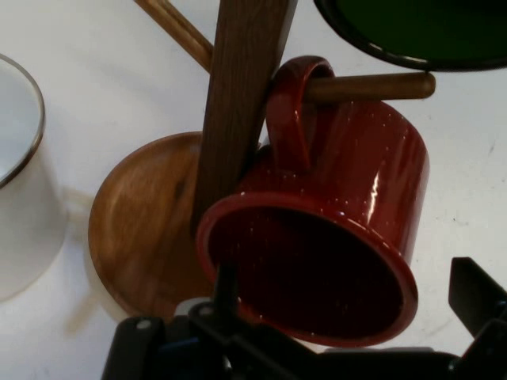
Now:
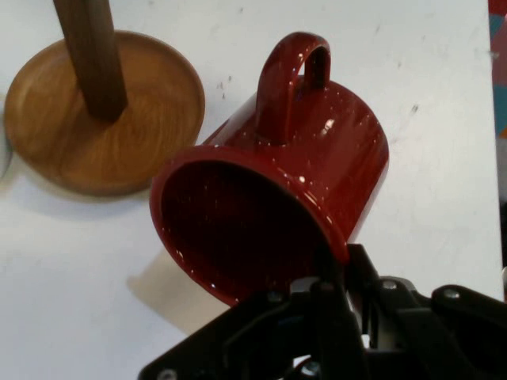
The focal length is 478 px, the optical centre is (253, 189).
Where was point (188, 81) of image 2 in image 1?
hidden
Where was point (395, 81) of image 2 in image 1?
out of view
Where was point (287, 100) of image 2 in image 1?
moved
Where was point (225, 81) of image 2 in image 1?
hidden
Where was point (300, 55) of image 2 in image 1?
moved
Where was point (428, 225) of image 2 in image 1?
out of view
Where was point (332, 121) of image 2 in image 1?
moved
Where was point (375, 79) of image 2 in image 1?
[491, 209]
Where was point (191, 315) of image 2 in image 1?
out of view
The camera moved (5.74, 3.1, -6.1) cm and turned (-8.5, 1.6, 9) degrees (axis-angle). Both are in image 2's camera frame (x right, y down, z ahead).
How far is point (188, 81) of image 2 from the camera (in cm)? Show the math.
Match in image 1: hidden, so can't triangulate
Depth ≈ 39.7 cm
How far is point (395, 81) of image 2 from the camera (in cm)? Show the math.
Match in image 1: out of view, so can't triangulate
Depth ≈ 42.8 cm
